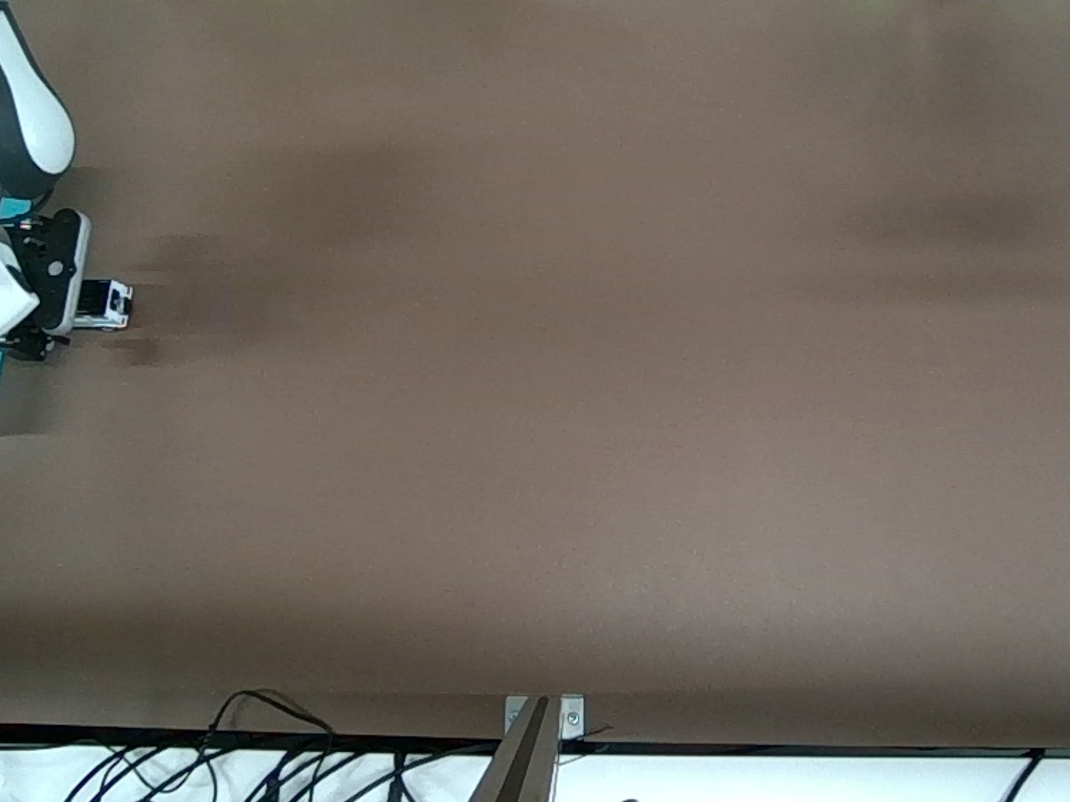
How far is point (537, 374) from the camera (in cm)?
107.7
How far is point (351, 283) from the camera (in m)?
1.113
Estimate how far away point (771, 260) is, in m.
1.120
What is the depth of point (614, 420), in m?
1.059
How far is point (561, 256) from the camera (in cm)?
112.2
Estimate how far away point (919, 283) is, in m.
1.110
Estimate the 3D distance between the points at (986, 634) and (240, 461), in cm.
83.1
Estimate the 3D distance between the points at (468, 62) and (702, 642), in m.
0.758
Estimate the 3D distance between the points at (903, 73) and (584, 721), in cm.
87.1
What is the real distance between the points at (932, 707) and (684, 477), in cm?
34.2
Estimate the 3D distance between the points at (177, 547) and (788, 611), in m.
0.662
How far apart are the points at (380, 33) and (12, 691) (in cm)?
86.2
